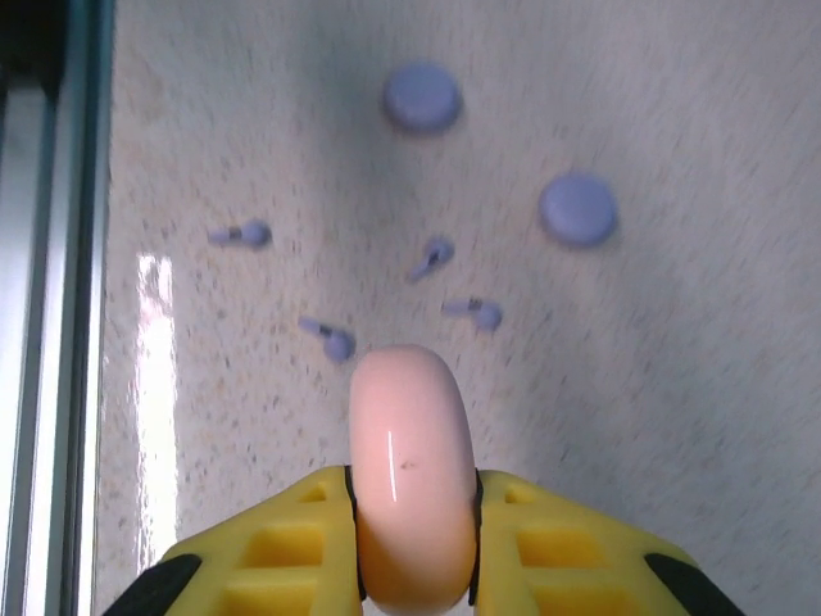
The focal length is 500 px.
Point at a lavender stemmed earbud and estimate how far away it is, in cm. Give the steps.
Position in the image: (340, 345)
Opposite edges: (315, 320), (350, 358)
Size in the image = √((350 - 315)² + (358 - 320)²) = 52 px
True size ≈ 3.0 cm
Distance = focal length × true size / size in the image = 500 × 3.0 / 52 = 28.8 cm
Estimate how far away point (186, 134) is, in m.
0.32
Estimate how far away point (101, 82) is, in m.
0.32
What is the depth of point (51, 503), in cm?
24.7
